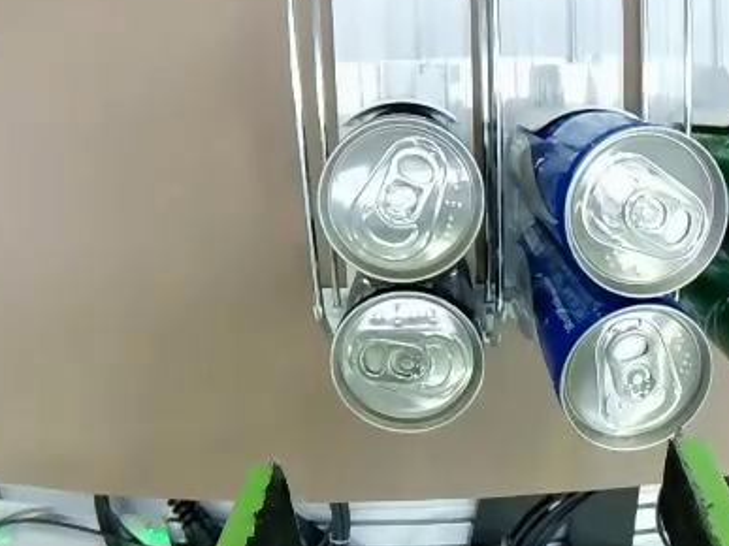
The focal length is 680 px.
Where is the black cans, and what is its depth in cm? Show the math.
Location: (404, 191)
Edge pixels: (400, 115), (400, 283)
Size in the image = 283 - 115 = 168 px
Real size ≈ 5.2 cm
Depth = focal length · real size / size in the image = 680 · 5.2 / 168 = 21.0 cm
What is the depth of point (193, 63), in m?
0.313
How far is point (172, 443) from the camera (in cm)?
37.7
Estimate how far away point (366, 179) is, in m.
0.207
